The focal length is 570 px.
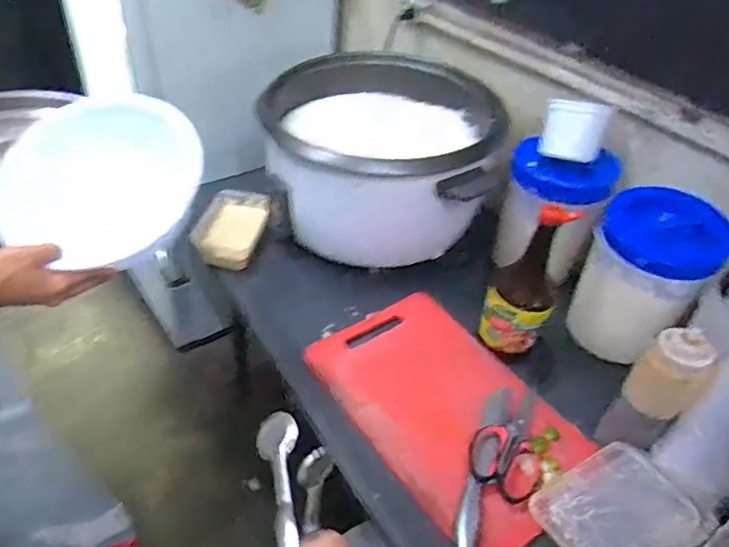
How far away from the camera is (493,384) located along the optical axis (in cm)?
90.3

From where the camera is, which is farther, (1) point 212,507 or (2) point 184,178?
(1) point 212,507

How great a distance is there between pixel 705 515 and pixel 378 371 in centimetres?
43.4

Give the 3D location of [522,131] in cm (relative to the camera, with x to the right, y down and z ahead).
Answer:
(31.7, -29.2, 119.6)

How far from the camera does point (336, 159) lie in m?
0.933

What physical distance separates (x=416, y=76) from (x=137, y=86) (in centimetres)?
63.0

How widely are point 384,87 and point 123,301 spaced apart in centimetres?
118.0

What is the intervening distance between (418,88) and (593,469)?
80.5cm

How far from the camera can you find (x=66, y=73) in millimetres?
1618

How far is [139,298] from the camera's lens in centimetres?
186.1

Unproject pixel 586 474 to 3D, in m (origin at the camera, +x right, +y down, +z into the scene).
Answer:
(0.277, 0.255, 0.771)

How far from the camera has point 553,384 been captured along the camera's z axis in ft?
3.498

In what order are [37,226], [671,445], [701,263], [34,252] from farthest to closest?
[701,263] → [671,445] → [37,226] → [34,252]

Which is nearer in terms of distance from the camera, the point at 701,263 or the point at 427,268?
the point at 701,263

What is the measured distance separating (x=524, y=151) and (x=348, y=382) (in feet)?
1.709

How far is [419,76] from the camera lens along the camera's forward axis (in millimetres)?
1208

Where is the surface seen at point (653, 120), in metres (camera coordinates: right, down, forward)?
(0.459, -0.249, 0.971)

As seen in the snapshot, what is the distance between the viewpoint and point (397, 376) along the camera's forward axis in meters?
0.881

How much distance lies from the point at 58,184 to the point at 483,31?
84.3 cm

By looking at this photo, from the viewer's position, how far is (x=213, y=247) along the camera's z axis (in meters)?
1.048

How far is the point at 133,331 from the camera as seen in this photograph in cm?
188.9

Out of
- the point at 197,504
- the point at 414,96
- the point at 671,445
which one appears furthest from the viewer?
the point at 197,504
